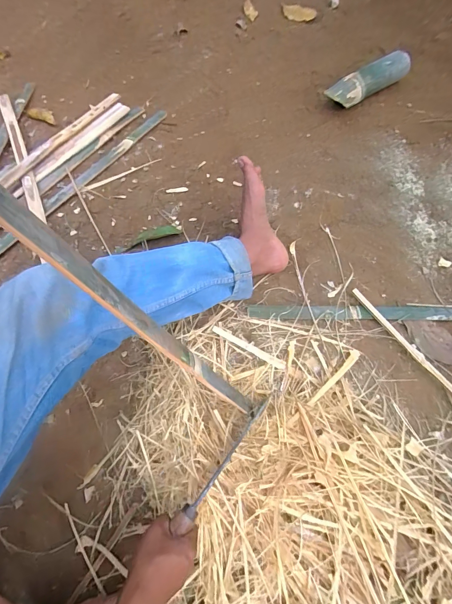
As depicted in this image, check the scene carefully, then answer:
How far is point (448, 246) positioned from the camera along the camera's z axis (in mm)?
737

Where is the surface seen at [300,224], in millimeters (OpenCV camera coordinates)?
(179, -184, 763)

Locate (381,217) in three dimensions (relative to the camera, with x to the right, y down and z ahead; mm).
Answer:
(374, -202, 766)

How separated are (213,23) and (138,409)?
4.350ft

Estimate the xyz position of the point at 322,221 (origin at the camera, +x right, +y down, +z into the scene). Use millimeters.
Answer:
(229, -191, 760)

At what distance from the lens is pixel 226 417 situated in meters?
0.575

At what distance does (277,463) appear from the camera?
521 millimetres

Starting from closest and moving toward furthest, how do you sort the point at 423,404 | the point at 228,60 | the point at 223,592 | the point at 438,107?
the point at 223,592 → the point at 423,404 → the point at 438,107 → the point at 228,60

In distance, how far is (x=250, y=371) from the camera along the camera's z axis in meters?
0.606

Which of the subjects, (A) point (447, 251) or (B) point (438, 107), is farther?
(B) point (438, 107)

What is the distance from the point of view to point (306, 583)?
1.480ft

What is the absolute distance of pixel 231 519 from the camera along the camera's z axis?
1.592 ft

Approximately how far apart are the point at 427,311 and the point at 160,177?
701mm

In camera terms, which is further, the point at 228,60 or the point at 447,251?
the point at 228,60

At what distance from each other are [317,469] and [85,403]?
1.379ft

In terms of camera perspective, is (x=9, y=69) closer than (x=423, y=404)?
No

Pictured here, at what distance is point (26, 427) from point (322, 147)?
88.1 centimetres

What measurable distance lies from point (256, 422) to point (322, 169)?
641mm

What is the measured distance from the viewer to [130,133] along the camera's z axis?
0.890m

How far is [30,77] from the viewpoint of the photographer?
3.430ft

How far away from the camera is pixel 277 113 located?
3.063ft

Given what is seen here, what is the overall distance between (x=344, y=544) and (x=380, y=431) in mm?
180

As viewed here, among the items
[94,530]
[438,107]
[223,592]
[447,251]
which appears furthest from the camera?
[438,107]
